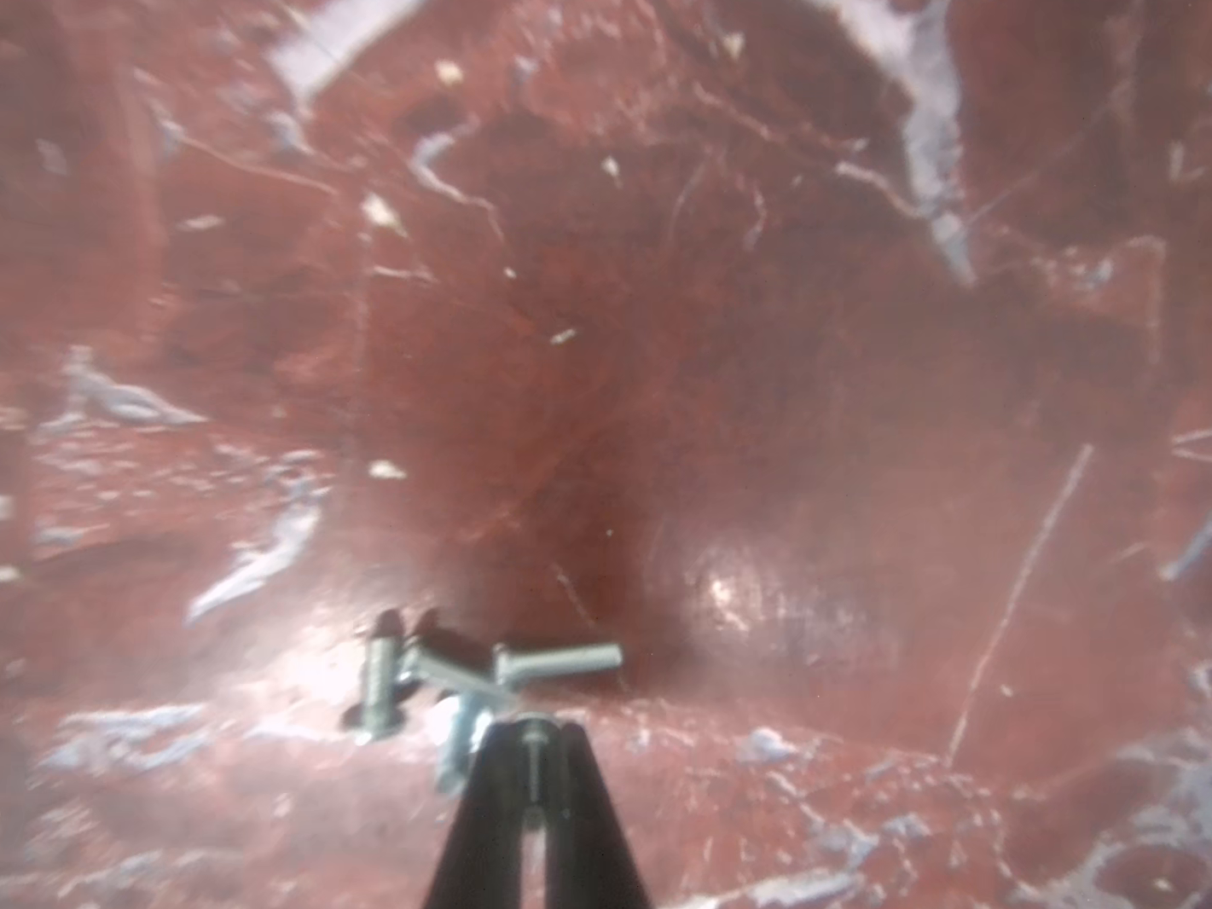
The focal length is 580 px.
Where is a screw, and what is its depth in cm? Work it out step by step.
Pixel: (518, 668)
Opposite edges: (493, 666), (621, 663)
Apparent size = sqrt((621 - 493)^2 + (666 - 663)^2) = 128 px
Actual size ≈ 2.3 cm
Depth = focal length * actual size / apparent size = 580 * 2.3 / 128 = 10.4 cm
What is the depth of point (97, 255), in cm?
9.5
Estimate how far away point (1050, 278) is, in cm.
9.2
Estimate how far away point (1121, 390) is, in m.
0.095
